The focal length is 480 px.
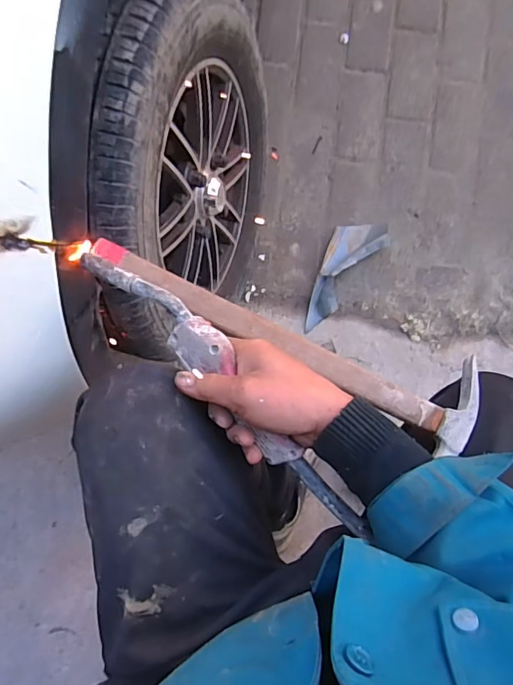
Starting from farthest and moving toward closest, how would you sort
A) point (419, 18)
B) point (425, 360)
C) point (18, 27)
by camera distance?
point (419, 18)
point (425, 360)
point (18, 27)

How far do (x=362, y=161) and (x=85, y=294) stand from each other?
0.750 metres

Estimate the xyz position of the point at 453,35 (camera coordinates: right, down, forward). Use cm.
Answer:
(42.7, -63.6, 107.5)

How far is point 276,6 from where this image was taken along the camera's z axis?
1.149 meters

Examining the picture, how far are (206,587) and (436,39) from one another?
116.4cm

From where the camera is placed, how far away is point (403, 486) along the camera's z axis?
35.7 centimetres

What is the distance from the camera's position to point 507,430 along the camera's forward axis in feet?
1.448

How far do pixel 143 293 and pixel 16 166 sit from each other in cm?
12.5

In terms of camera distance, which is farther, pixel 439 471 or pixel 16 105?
pixel 16 105

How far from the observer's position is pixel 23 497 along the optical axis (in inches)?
37.21

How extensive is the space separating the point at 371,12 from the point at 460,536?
3.765 feet

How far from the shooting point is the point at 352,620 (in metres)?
0.248

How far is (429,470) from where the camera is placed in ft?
1.174

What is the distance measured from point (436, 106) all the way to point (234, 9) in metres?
0.533

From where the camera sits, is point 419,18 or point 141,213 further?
point 419,18

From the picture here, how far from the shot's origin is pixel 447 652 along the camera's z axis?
9.32 inches

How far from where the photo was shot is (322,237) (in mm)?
1034

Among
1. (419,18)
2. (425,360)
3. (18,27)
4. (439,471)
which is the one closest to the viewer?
(439,471)

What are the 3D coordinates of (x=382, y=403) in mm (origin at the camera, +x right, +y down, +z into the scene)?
(127, 63, 456)

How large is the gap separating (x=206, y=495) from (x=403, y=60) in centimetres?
104.2

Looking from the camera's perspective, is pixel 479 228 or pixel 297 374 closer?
pixel 297 374

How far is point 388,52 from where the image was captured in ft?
3.574

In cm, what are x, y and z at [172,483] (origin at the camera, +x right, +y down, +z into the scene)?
(-7.0, 12.5, 41.1)
